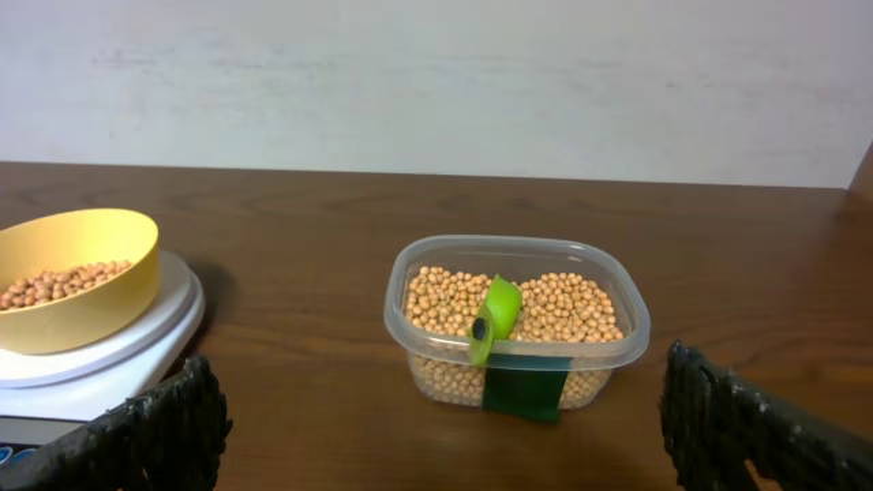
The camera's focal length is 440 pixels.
> Which way is the scale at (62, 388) from the gripper, left or right?
left
> Lateral offset, tool tip to the small round pale yellow bowl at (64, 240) in inches? Digits only. Count right as positive.
-10.7
> What's the approach-axis offset to the scale from the fingertips in inches? Digits only.
5.2
> Along the approach axis only, how far from the fingertips to the small round pale yellow bowl in inches? Digits only.
8.7
